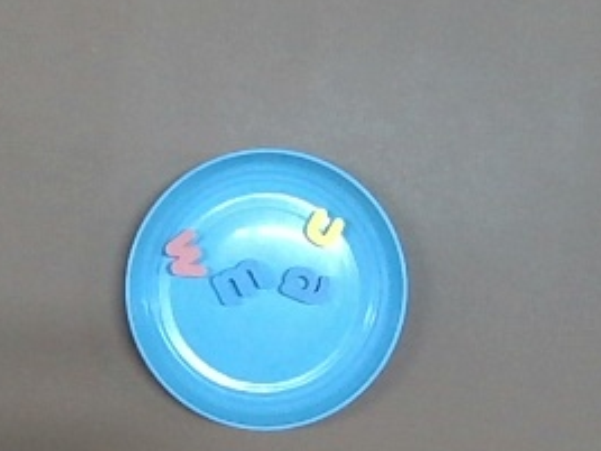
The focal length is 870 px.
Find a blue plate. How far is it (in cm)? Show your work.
Position in the image: (267, 279)
Edge pixels: (126, 290), (407, 290)
Size in the image = 407 - 126 = 281 px
Physical size ~ 19.7 cm
Distance = focal length * physical size / size in the image = 870 * 19.7 / 281 = 61.0 cm
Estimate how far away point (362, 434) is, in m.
0.637
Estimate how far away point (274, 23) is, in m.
0.620
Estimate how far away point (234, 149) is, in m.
0.626
